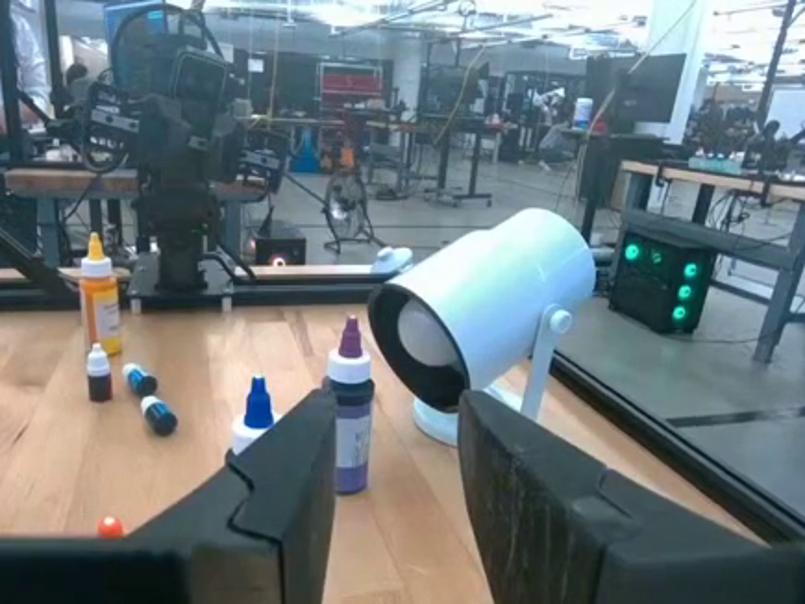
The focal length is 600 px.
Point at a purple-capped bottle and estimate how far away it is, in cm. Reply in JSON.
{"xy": [350, 382], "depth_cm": 37.5}
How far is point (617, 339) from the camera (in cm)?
272.1
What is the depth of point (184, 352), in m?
0.60
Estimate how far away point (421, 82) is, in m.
4.03
